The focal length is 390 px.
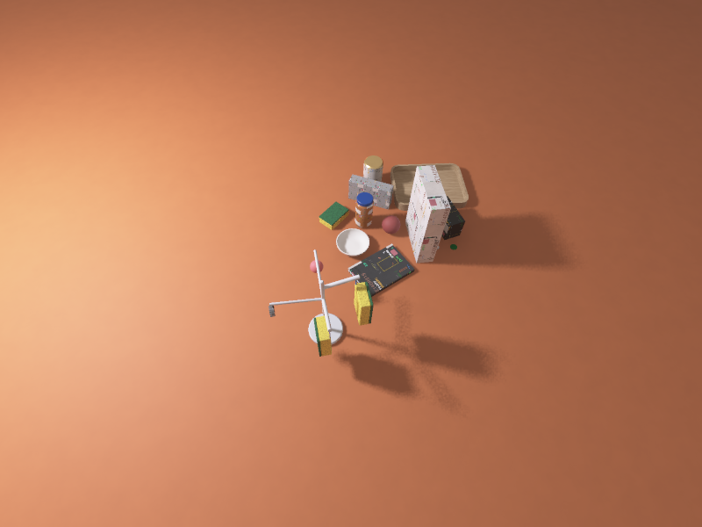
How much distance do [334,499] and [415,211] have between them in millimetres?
867

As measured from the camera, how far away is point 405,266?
134.1 cm

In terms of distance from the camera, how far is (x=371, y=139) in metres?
1.730

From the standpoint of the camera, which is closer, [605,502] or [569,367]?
[605,502]

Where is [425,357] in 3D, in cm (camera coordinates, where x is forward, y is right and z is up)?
(117.7, 22.2, -28.3)

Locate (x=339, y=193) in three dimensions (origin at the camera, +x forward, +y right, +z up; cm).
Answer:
(154.5, -4.7, 27.4)

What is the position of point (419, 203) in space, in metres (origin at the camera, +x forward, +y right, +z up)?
(1.247, 0.219, 0.191)

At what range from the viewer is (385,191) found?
142.9cm

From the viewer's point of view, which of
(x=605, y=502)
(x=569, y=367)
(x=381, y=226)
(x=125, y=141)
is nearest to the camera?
(x=605, y=502)

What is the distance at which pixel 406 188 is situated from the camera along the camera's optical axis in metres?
1.563

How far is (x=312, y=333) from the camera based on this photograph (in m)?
1.200

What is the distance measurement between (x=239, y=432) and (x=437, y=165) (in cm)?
120.5

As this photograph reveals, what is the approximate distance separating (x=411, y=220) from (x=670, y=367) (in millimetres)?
901

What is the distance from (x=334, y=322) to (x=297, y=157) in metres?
0.785

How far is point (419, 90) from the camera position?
193.9 centimetres

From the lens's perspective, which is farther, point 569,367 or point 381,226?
point 381,226

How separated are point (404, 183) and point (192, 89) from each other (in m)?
1.169

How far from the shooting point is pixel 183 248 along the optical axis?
1.386m

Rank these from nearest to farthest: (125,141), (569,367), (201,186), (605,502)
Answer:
(605,502), (569,367), (201,186), (125,141)

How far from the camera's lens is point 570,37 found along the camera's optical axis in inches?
88.95

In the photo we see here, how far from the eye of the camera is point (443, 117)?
1826 mm

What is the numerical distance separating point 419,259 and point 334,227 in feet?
1.084
